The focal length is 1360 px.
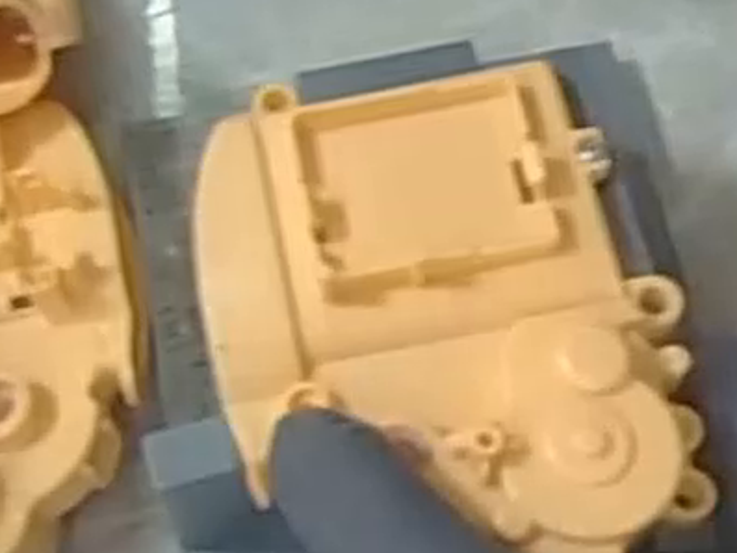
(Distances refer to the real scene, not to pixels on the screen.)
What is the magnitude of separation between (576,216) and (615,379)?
0.034 m

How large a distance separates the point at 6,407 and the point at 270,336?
0.054 m

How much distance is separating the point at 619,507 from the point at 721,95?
0.134m

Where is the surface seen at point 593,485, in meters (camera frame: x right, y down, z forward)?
(0.033, 0.031, 0.205)

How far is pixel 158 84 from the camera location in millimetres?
312

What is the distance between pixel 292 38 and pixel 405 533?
156 mm

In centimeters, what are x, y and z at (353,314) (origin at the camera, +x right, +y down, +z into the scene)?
(-0.2, 0.6, 22.6)

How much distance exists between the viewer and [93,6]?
323 millimetres

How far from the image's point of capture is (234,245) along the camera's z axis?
0.233 meters

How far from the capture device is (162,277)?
11.15 inches

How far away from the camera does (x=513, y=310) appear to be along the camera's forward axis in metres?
0.227

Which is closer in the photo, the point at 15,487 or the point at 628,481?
the point at 628,481

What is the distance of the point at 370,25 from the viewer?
0.319 m

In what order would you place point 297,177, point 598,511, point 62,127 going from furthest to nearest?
point 62,127 → point 297,177 → point 598,511

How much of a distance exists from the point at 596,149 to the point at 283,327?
6.2 centimetres

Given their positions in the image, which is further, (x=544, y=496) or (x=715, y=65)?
(x=715, y=65)

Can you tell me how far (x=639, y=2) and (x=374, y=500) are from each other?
0.547ft

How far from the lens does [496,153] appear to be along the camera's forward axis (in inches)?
9.32

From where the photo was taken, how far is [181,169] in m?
0.291

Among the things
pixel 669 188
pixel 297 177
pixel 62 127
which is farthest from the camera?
pixel 669 188

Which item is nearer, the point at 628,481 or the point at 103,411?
the point at 628,481

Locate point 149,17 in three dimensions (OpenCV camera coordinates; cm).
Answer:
(-5.2, -6.1, 32.0)

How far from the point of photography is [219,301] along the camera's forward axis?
229 millimetres
